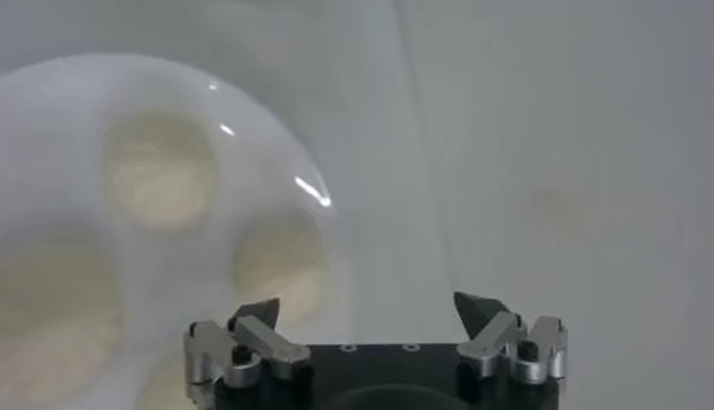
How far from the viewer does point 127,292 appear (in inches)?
11.21

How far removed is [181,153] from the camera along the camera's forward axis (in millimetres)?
326

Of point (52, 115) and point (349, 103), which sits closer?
point (52, 115)

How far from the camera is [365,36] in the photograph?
0.53 metres

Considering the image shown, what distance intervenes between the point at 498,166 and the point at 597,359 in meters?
0.23

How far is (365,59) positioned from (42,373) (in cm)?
43.2

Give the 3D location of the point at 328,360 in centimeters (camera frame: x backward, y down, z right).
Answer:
(-15.6, 5.6, -1.0)

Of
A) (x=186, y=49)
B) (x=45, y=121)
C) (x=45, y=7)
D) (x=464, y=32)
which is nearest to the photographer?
(x=45, y=121)

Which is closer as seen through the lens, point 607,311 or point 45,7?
point 45,7

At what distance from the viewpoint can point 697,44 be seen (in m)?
0.38

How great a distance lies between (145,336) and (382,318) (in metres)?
0.24

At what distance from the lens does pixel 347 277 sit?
1.352 ft

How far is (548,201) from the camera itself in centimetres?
47.6

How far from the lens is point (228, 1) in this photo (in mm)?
395

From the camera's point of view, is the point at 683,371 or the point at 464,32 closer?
the point at 683,371

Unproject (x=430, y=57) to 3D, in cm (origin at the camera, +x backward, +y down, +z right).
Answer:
(-57.1, -19.3, 9.6)

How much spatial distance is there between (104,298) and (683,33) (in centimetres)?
51.3

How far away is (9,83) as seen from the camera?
0.797 feet

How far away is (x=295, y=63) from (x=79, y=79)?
8.44 inches

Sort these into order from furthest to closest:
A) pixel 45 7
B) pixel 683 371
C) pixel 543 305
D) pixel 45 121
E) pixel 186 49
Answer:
pixel 543 305
pixel 683 371
pixel 186 49
pixel 45 7
pixel 45 121

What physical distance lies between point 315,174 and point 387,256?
14.6cm

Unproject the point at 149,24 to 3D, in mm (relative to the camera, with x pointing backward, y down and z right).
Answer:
(-336, -141, -162)

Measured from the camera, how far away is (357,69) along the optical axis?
0.51 meters
